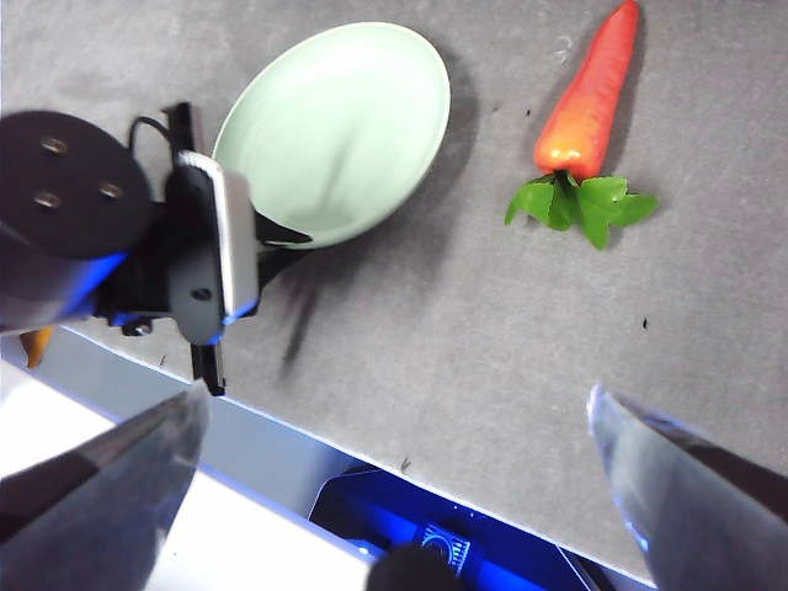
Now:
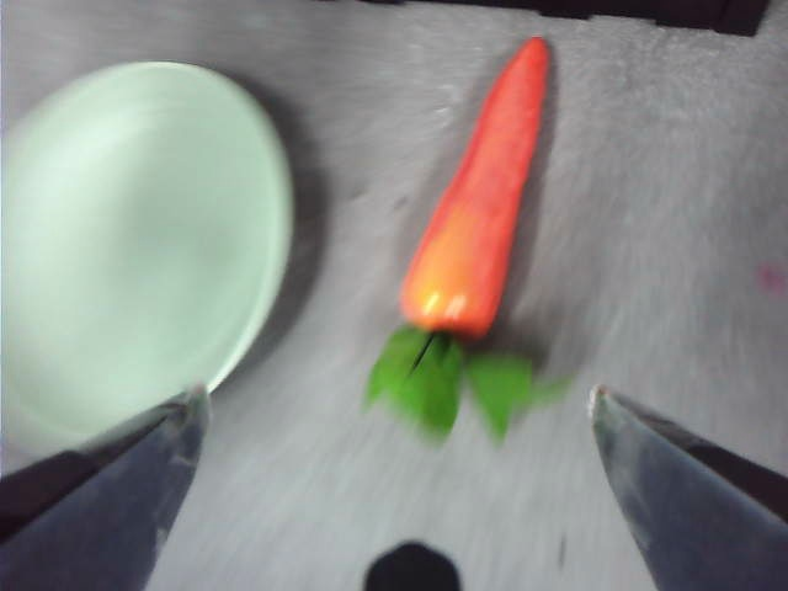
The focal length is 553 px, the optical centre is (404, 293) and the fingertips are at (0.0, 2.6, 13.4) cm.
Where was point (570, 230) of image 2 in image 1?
[655, 122]
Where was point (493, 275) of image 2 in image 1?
[599, 138]
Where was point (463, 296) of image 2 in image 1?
[578, 149]
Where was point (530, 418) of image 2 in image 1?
[622, 244]
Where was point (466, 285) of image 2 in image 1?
[580, 143]
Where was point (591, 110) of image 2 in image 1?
[670, 45]
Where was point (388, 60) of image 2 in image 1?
[521, 23]
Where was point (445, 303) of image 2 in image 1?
[565, 154]
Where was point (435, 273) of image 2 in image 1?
[558, 136]
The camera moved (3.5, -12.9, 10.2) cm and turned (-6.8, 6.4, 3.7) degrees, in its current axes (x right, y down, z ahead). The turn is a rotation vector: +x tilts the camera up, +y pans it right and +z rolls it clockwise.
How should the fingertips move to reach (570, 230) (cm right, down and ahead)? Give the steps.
Match in image 1: (655, 122)
Lens distortion: small
Without the rotation = (655, 122) rotated by (6.8, -6.4, -3.7) degrees = (580, 42)
Shift in y = 42 - 230 = -188 px
Pixels from centre = 42 - 293 = -251 px
Depth = (focal length * move down - pixels from centre * move ahead) / shift = (553 * (-12.9) - (-251) * 10.2) / (-188) = (-7133.7 - (-2560.2)) / (-188) = -4573.5 / (-188) = 24.3 cm
Right of the camera = (x - centre x) * depth / focal length = (570 - 404) * 24.3 / 553 = 7.3 cm
Down from the camera = (y - centre y) * depth / focal length = (230 - 293) * 24.3 / 553 = -2.8 cm
Offset = (right, down, depth) - fingertips = (7.3, -2.8, 24.3) - (0.0, 2.6, 13.4) = (7.3, -5.4, 10.9) cm
Is that point where the fingertips would close? no
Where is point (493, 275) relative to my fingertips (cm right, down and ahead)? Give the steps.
Match in image 1: (599, 138)
Lens distortion: small
Without the rotation = (599, 138) rotated by (6.8, -6.4, -3.7) degrees = (526, 60)
Shift in y = 60 - 275 = -215 px
Pixels from centre = 60 - 293 = -233 px
Depth = (focal length * move down - pixels from centre * move ahead) / shift = (553 * (-12.9) - (-233) * 10.2) / (-215) = (-7133.7 - (-2376.6)) / (-215) = -4757.1 / (-215) = 22.1 cm
Right of the camera = (x - centre x) * depth / focal length = (493 - 404) * 22.1 / 553 = 3.6 cm
Down from the camera = (y - centre y) * depth / focal length = (275 - 293) * 22.1 / 553 = -0.7 cm
Offset = (right, down, depth) - fingertips = (3.6, -0.7, 22.1) - (0.0, 2.6, 13.4) = (3.6, -3.3, 8.7) cm
Is that point where the fingertips would close? no
